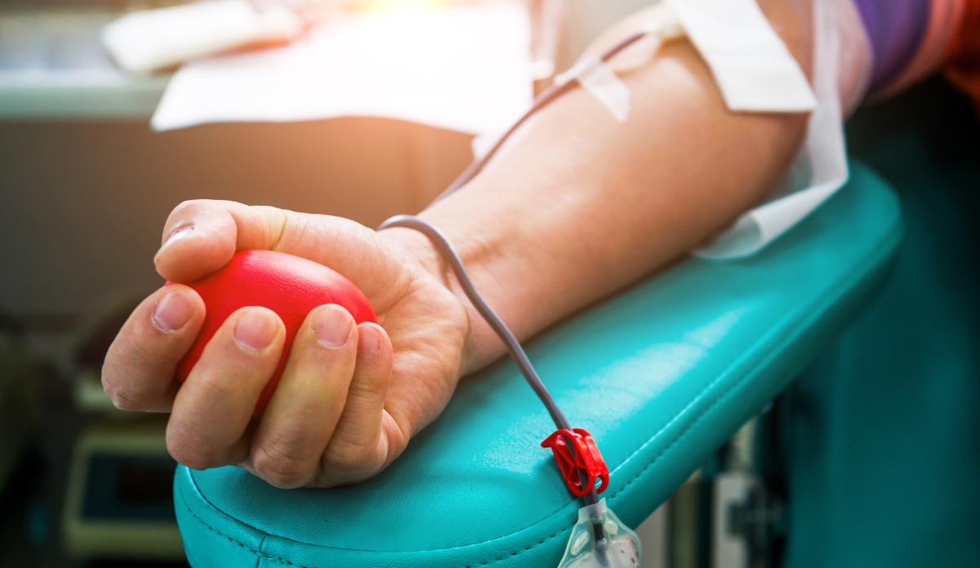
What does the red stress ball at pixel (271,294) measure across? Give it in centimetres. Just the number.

5.1

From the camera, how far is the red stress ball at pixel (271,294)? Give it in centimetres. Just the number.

29.9

